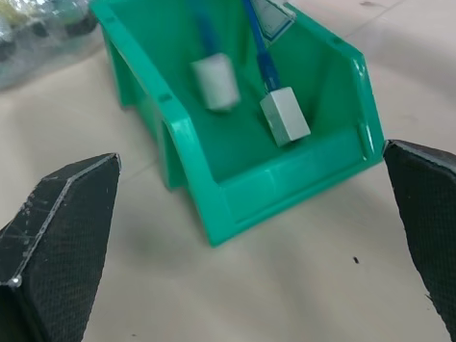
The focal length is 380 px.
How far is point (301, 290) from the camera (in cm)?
18.7
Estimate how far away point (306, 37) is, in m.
0.23
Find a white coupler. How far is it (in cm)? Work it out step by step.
Location: (286, 115)
Edges: (274, 90), (294, 140)
Apparent span = sqrt((294 - 274)^2 + (140 - 90)^2) = 54 px
Physical span ≈ 3.4 cm
Depth = focal length * physical span / apparent span = 380 * 3.4 / 54 = 23.9 cm
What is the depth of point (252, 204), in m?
0.19
